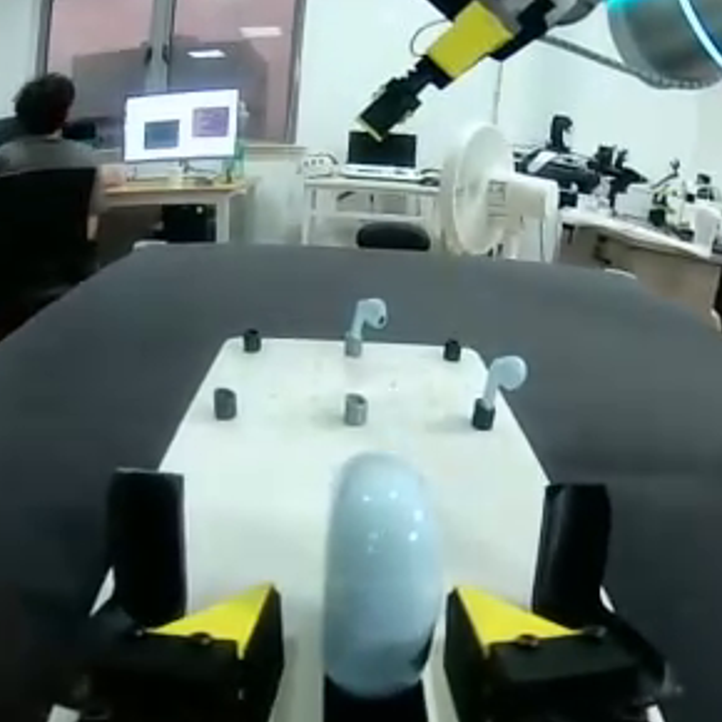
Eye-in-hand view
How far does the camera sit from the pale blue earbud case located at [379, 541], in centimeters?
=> 9.2 cm.
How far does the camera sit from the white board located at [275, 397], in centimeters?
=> 25.8 cm.
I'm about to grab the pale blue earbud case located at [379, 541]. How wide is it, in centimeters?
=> 2.3 cm.
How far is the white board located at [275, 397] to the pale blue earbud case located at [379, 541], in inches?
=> 6.8 in.
